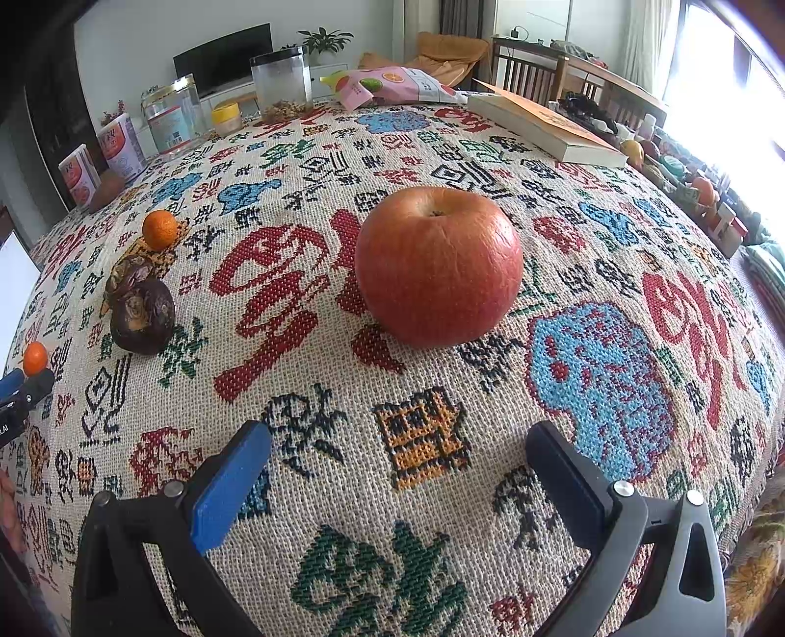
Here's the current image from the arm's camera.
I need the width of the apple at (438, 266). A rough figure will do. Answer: 61mm
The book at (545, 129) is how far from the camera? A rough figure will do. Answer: 250mm
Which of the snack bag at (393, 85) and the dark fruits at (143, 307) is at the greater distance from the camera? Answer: the snack bag
